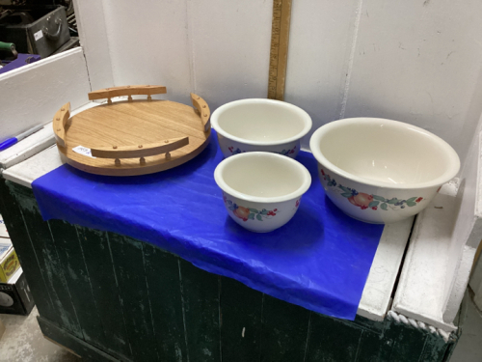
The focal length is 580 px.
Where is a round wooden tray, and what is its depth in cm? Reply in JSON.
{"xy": [132, 132], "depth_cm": 120.0}
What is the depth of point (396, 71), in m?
1.112
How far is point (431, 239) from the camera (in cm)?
99.7
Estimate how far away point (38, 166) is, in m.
1.161
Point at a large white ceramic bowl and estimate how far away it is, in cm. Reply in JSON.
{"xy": [381, 166], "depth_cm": 113.2}
